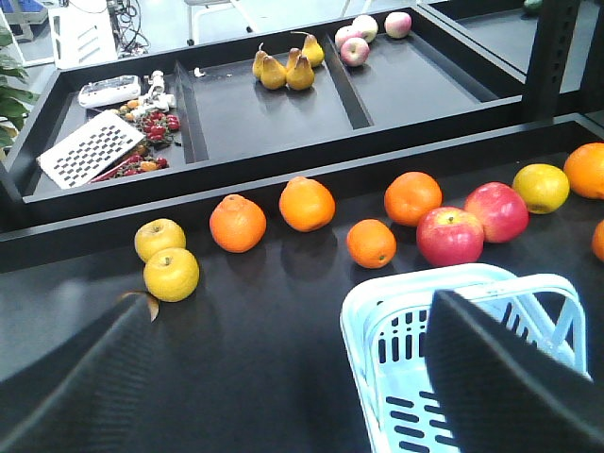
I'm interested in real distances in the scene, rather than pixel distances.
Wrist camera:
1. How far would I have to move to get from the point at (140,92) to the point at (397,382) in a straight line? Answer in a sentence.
As the crow flies, the point at (140,92) to the point at (397,382) is 40.8 in.
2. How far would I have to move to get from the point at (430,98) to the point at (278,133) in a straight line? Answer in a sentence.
As the crow flies, the point at (430,98) to the point at (278,133) is 15.0 in.
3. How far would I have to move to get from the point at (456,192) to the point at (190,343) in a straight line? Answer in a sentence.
As the crow flies, the point at (456,192) to the point at (190,343) is 20.8 in.
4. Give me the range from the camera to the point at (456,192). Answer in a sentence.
Relative to the camera, the point at (456,192) sits at a depth of 33.6 in.
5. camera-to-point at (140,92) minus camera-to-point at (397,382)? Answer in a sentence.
The difference in camera distance, the point at (140,92) minus the point at (397,382), is 27.8 in.
